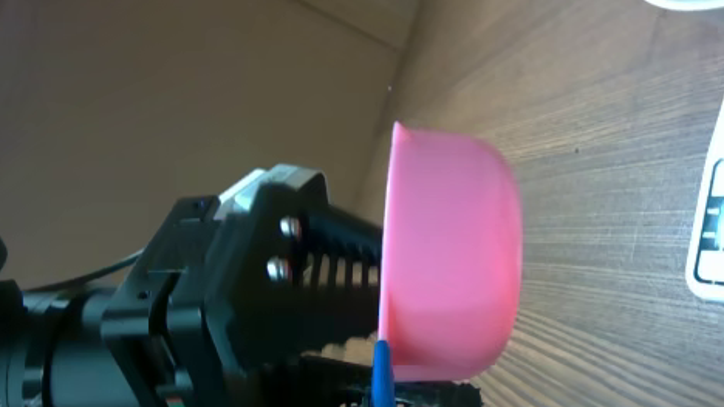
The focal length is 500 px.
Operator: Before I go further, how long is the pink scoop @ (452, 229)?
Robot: 0.059 m, roughly.
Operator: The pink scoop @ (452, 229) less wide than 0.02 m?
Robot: Nope
